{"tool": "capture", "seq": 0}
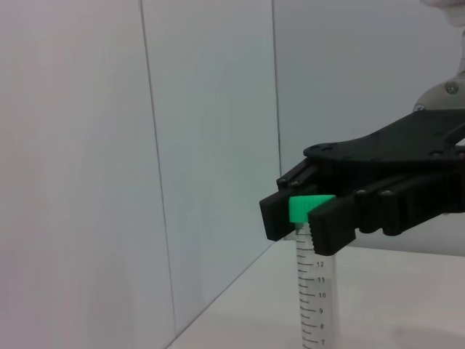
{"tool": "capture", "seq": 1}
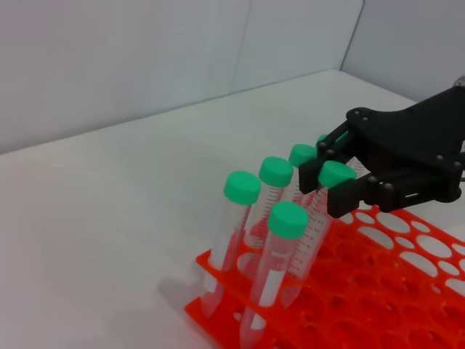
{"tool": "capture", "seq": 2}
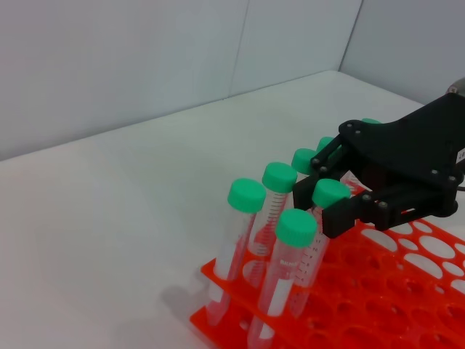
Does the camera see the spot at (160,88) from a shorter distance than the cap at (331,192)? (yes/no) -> no
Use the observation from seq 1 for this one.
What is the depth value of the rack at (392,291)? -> 0.321 m
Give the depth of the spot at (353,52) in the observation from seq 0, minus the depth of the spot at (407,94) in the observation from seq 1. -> -0.161 m
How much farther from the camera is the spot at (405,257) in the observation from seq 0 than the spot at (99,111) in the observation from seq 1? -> 0.260 m
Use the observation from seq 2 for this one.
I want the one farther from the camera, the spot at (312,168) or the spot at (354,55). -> the spot at (354,55)
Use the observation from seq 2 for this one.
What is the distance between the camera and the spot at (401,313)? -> 0.300 m
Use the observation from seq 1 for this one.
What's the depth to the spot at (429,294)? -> 0.331 m
